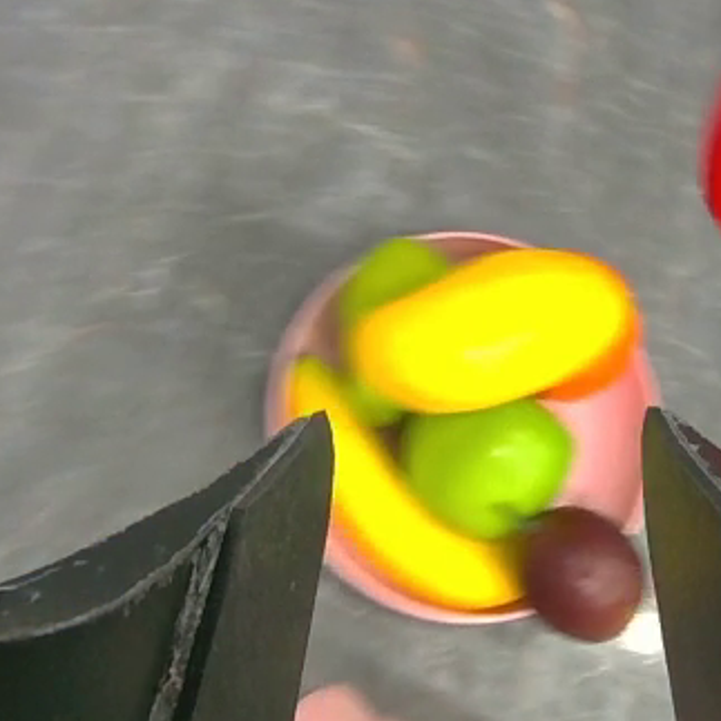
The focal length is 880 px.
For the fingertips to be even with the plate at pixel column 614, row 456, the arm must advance 16.3 cm.
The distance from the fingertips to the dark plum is 24.6 cm.
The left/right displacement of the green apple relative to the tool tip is 0.3 cm to the left.
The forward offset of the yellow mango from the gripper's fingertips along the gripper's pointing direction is 14.6 cm.
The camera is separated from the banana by 40.2 cm.
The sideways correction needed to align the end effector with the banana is 4.4 cm to the left.
